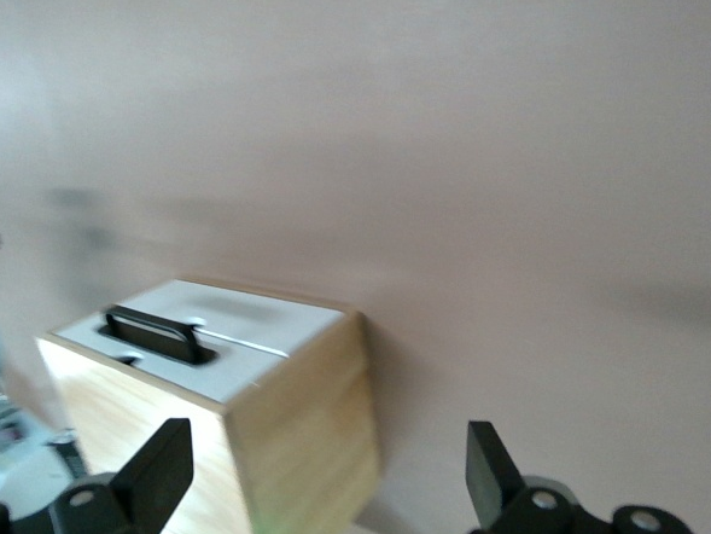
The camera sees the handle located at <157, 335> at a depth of 0.50 m.
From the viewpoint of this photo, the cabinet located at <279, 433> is 0.45 m away.
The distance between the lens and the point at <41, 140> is 0.84 m.
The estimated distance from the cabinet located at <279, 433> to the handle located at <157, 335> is 0.17 m.
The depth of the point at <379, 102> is 0.43 m.
